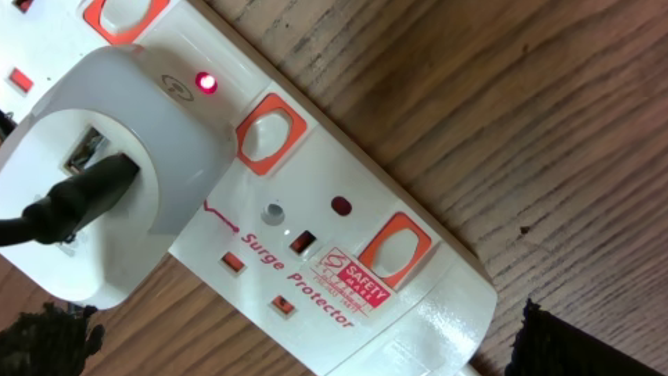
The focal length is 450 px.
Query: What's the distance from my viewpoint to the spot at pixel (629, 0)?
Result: approximately 13.7 cm
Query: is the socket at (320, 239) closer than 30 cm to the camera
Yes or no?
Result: yes
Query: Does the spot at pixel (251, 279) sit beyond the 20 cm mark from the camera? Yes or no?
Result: no
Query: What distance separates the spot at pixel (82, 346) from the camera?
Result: approximately 9.3 cm
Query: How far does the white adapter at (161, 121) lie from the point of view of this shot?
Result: approximately 9.8 cm
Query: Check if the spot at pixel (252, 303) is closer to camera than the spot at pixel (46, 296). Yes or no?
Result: yes
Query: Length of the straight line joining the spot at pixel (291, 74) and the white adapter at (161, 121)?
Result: approximately 6.0 cm
